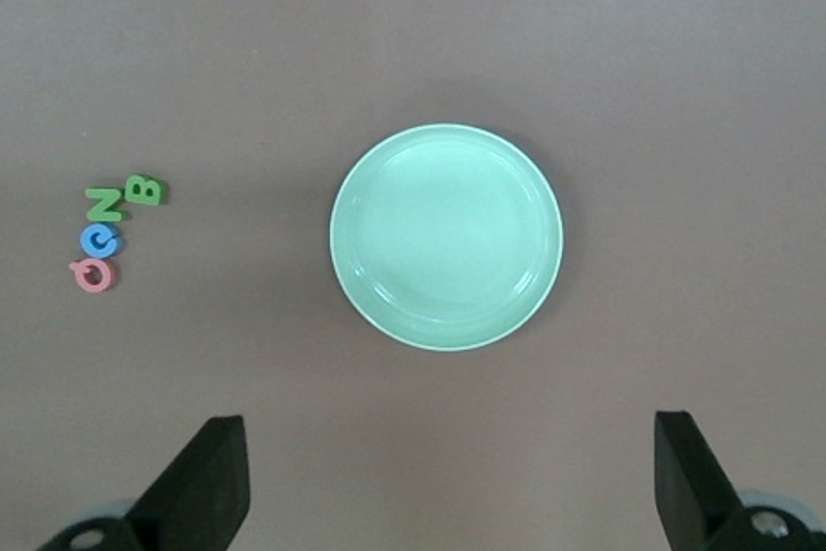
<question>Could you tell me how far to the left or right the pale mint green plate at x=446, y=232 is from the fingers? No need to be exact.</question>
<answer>1in left</answer>
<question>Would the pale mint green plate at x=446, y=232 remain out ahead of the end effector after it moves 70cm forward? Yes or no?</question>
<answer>No</answer>
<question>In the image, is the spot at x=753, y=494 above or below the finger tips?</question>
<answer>Below</answer>
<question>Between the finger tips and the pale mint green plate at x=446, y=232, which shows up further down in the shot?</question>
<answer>The finger tips</answer>
